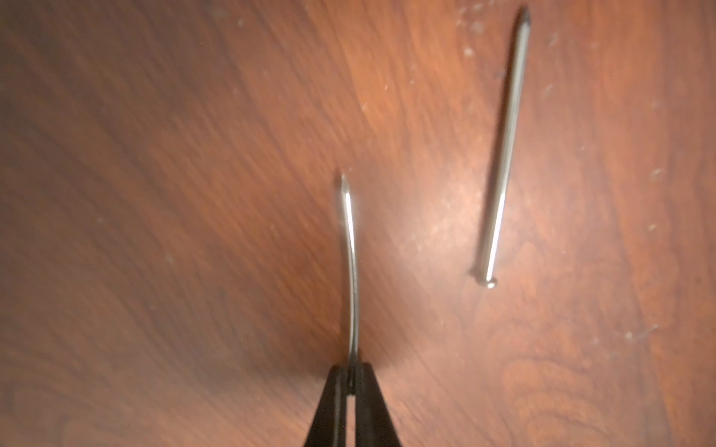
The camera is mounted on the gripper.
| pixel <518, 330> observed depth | 9.8 cm. |
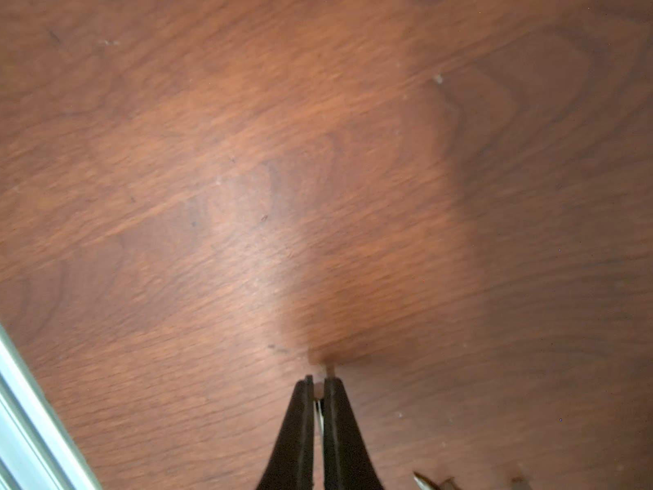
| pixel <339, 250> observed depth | 8.8 cm. |
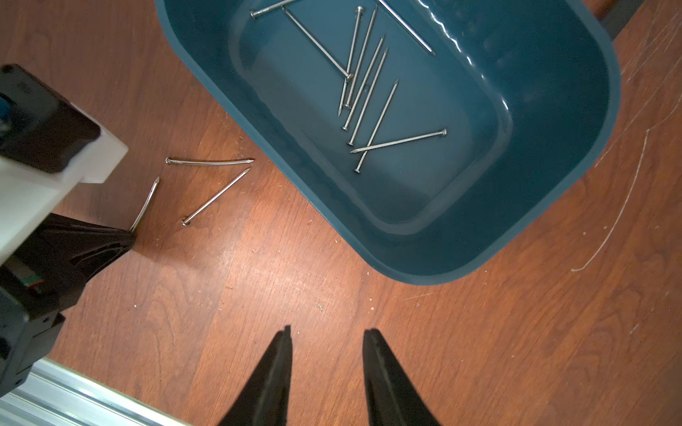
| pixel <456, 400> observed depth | 21.3 cm. |
